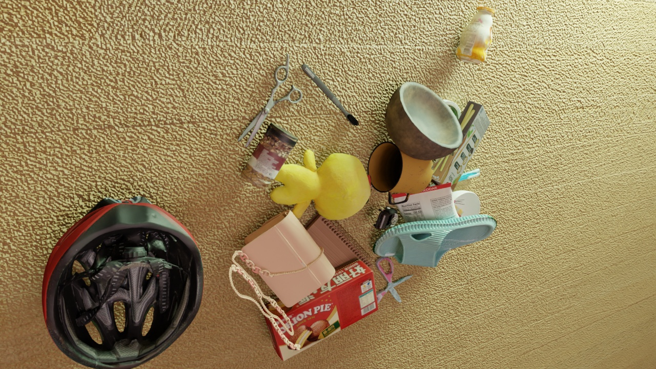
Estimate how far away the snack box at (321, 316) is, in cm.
97.7
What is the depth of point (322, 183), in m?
0.838
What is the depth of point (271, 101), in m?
0.795
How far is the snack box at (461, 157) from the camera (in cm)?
103.4
